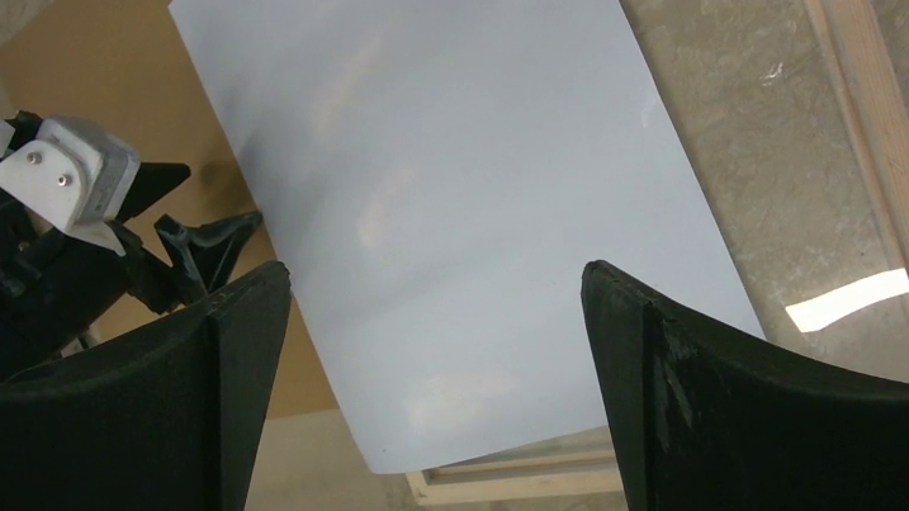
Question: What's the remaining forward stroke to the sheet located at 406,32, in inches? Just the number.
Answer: 9.1

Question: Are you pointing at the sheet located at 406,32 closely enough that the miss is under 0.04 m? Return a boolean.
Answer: False

